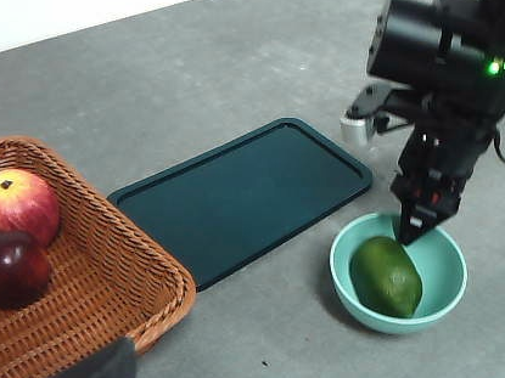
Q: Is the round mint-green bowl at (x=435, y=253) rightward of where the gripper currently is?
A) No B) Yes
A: B
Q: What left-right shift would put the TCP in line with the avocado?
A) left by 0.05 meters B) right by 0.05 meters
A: B
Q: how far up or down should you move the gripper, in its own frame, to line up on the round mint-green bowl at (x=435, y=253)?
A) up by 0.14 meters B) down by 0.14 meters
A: B
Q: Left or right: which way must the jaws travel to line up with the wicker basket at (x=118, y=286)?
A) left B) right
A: A
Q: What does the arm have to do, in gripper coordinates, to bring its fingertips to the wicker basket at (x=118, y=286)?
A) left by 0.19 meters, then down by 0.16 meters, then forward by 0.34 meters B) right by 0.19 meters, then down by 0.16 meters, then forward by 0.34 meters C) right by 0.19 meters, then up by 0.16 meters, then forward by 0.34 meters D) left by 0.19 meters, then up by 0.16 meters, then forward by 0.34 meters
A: A
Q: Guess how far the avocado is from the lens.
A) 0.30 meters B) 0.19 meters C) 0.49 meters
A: C
